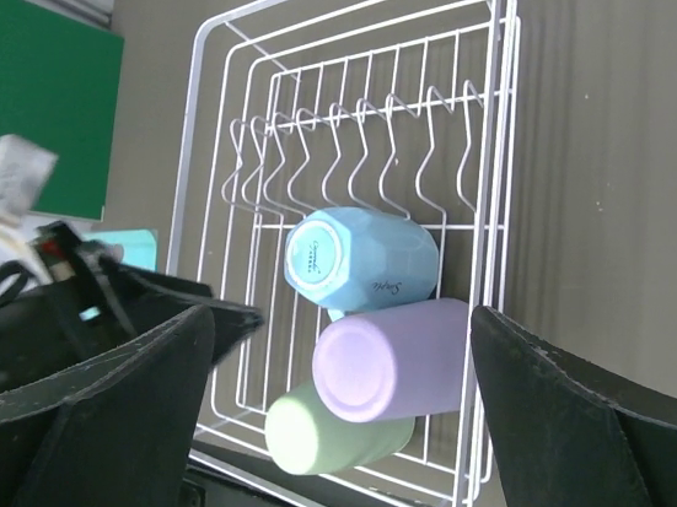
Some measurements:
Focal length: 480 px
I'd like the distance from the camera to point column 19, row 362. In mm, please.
252
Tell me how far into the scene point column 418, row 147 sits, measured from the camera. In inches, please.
17.1
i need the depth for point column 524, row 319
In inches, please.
14.3
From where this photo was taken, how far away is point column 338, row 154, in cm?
48.2
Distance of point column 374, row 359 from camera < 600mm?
Yep.
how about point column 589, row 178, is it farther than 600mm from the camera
Nope.
